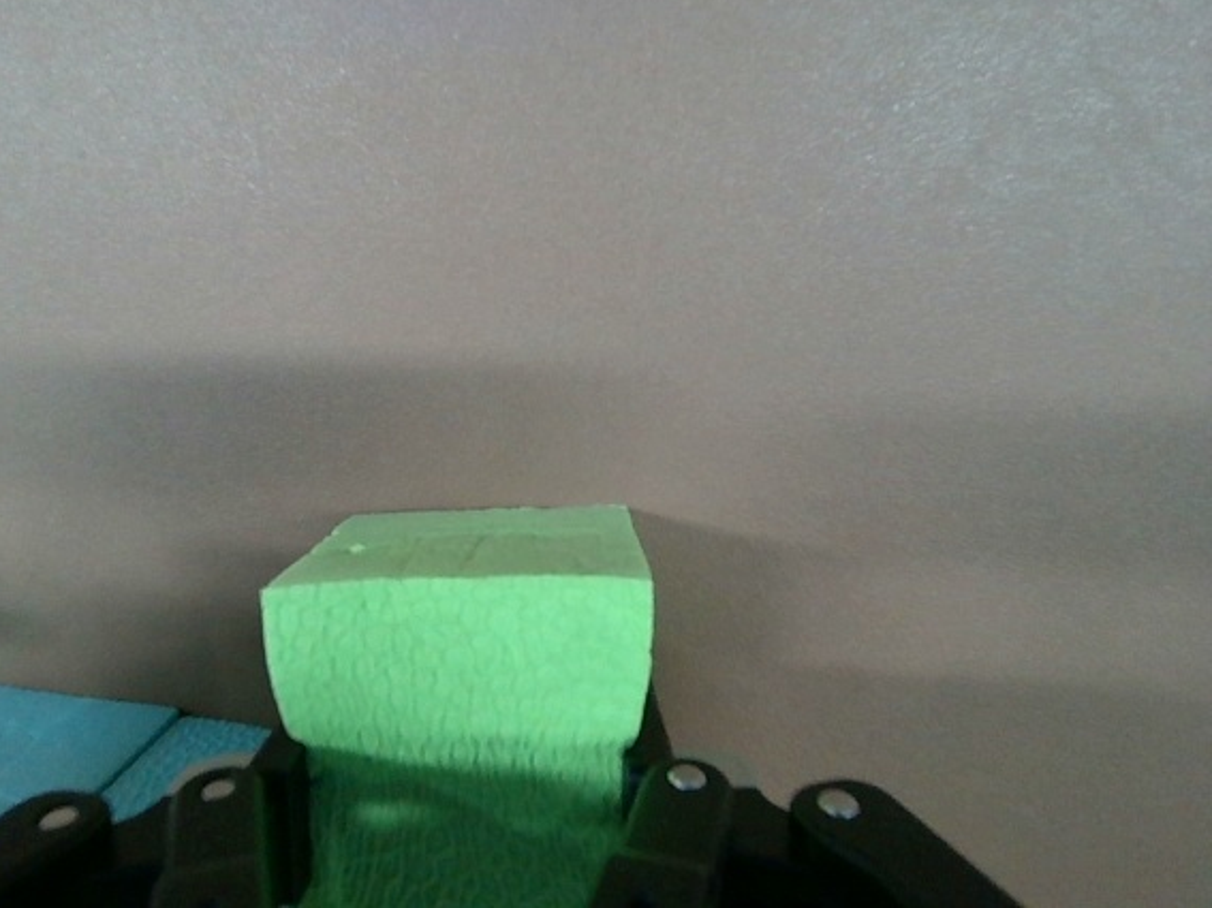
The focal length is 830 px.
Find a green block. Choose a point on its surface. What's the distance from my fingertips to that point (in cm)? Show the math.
Where the fingertips would meet: pixel (478, 699), depth ≈ 16.4 cm
Green block: pixel (458, 656), depth ≈ 11.9 cm
Forward = object depth − fingertip depth = 11.9 − 16.4 = -4.5 cm
Right of the fingertips ≈ 0.0 cm
Down from the fingertips ≈ -2.2 cm
Total distance = √(forward² + right² + down²) = √((-4.5)² + 0.0² + (-2.2)²) = 5.0 cm
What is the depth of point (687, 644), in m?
0.181
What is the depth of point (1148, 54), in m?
0.151
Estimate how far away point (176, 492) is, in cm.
19.5
